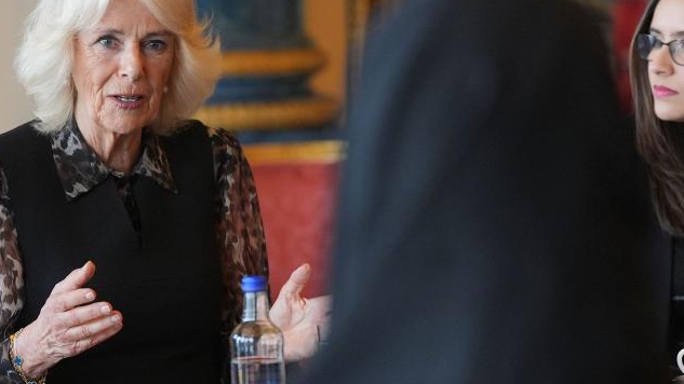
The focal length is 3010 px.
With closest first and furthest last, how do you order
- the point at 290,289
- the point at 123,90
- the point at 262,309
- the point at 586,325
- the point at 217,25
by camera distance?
the point at 586,325
the point at 262,309
the point at 290,289
the point at 123,90
the point at 217,25

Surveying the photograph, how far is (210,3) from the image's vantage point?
330 inches

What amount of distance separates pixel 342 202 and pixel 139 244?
11.0 ft

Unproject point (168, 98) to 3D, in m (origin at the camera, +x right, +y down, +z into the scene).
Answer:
(-0.29, -0.16, 5.11)

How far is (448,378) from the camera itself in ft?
4.66

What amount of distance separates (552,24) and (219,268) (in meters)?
3.48

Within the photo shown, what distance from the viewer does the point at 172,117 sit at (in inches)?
202

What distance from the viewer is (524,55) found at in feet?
4.72

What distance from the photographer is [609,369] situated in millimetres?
1466

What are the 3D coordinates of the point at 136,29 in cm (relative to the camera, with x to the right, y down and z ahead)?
(-33, -26, 484)

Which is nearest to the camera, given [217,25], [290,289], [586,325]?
[586,325]

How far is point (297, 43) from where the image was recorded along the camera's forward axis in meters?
8.53

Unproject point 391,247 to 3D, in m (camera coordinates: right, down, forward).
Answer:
(0.02, 0.03, 1.41)

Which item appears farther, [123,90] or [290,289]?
[123,90]

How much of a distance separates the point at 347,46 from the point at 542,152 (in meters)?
10.2

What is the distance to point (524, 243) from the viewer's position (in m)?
1.41

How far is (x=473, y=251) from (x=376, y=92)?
92 millimetres

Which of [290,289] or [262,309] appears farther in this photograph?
[290,289]

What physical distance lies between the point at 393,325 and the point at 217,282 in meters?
3.47

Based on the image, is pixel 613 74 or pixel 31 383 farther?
pixel 31 383

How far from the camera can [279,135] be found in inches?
329

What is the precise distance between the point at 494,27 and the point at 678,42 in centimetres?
364

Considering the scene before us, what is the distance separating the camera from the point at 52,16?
4.83 metres
